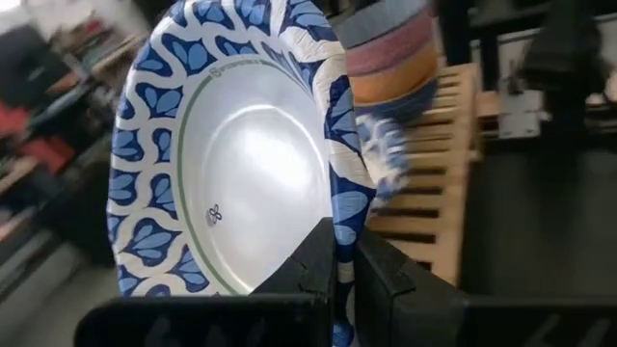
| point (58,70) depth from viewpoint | 2.47 meters |
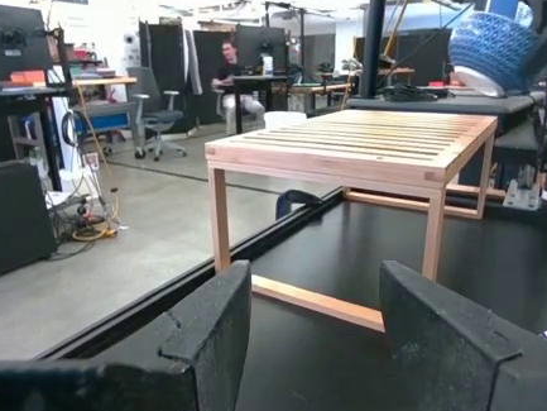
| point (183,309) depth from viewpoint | 0.08 meters |
